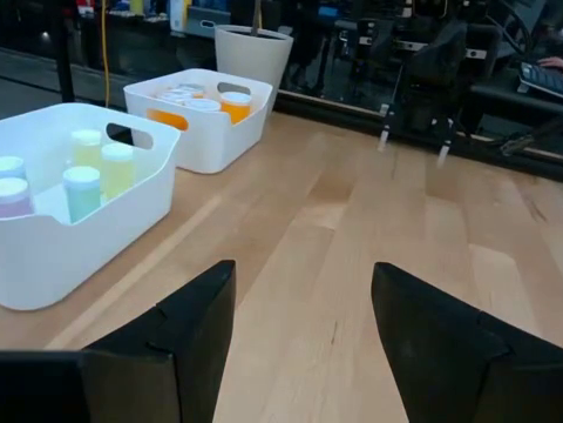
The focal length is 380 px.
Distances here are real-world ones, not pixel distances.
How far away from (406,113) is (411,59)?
0.181 metres

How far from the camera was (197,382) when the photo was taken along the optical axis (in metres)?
0.072

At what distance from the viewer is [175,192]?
421 millimetres

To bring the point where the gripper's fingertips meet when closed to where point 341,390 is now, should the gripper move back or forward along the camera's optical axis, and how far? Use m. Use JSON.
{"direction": "forward", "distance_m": 0.130}

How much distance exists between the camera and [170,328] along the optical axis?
0.219ft

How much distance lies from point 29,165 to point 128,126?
9.8cm

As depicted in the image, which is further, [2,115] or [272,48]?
[2,115]

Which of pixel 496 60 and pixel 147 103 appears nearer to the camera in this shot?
pixel 147 103

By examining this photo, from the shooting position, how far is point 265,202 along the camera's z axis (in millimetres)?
432

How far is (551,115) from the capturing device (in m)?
0.901

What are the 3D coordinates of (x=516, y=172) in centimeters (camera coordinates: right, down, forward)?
(40.0, -6.7, 65.3)

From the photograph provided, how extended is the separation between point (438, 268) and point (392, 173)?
0.221 meters

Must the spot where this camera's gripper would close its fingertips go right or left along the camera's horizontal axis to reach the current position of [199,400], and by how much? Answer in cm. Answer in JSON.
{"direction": "left", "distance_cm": 2.3}

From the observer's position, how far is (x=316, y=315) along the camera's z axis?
293 millimetres

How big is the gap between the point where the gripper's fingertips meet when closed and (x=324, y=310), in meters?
0.200

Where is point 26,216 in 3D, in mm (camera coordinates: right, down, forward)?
(-148, 3, 214)

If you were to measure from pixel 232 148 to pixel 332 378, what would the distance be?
0.325m

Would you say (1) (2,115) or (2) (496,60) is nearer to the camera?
(2) (496,60)

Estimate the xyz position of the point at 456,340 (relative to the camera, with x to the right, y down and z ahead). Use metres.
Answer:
(0.030, 0.022, 0.065)

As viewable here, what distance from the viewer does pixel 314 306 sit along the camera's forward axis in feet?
0.989

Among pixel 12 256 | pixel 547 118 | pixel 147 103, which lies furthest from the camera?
pixel 547 118

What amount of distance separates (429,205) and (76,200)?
0.404 m

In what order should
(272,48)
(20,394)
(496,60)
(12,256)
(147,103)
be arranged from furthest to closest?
1. (272,48)
2. (496,60)
3. (147,103)
4. (12,256)
5. (20,394)

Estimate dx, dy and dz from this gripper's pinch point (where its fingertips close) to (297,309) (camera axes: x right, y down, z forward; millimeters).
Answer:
(5, 56, 186)

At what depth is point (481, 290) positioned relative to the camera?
0.353 meters

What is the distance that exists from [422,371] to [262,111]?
0.498 meters

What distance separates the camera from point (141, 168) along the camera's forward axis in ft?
1.263
